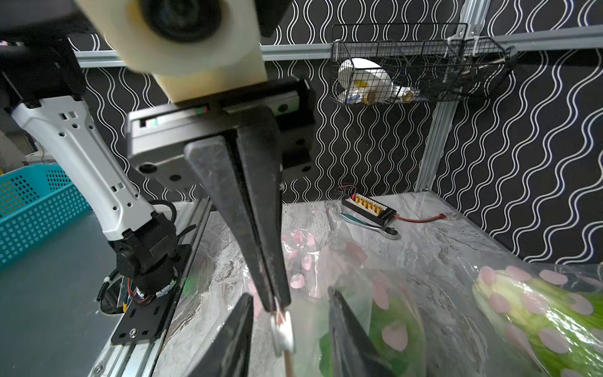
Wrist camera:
Need depth of the point at x=495, y=101 from the camera. I need it in centimetres. Number only. 51.4
Out of the point at x=399, y=14 and the point at x=324, y=171, which is closer in? point at x=399, y=14
What's the camera depth reading for the point at x=474, y=119, in centimetres? Number only. 56.7
